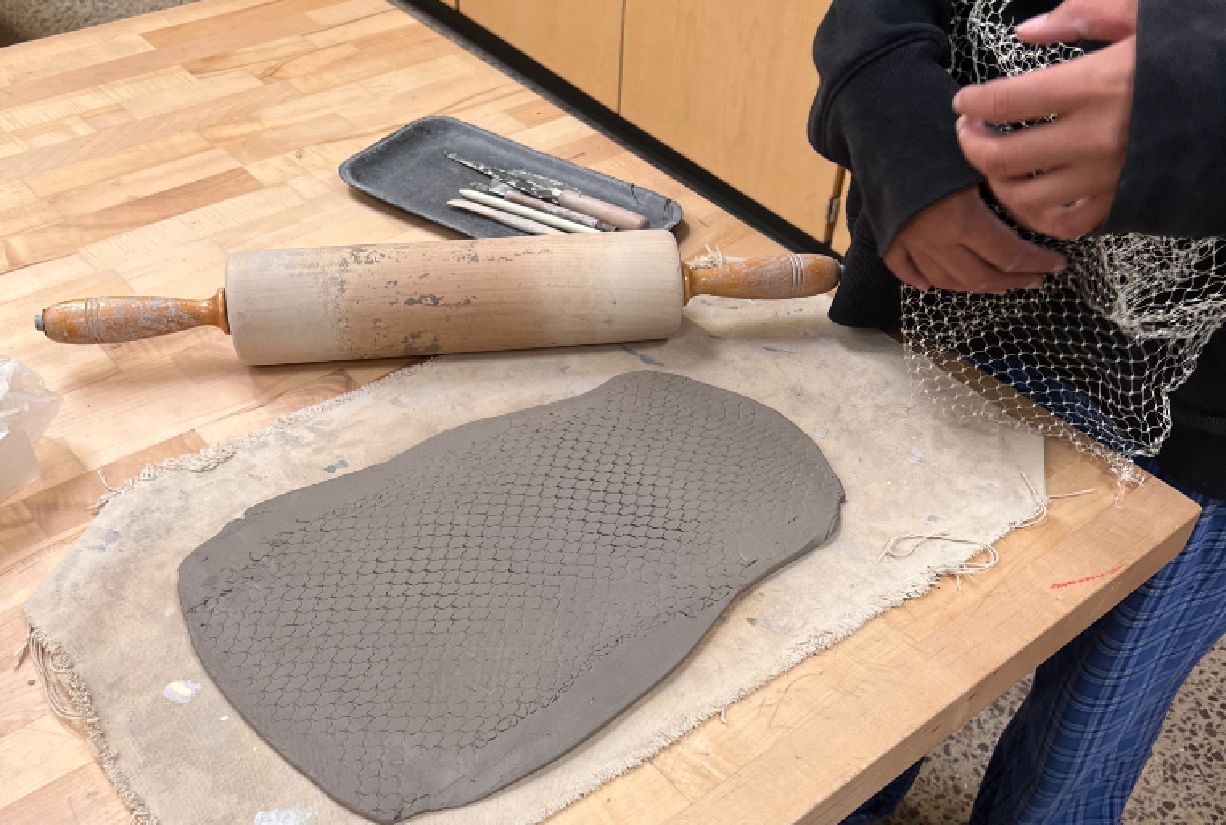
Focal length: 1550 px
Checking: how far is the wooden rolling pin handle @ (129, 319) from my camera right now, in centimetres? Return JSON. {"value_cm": 113.6}
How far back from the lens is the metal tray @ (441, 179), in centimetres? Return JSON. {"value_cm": 134.4}
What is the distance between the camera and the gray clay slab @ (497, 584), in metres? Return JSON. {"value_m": 0.995}
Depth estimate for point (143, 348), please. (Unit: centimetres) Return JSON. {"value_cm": 118.4}
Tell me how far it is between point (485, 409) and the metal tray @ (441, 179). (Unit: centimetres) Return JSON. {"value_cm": 28.9}
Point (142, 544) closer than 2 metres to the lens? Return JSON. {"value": true}
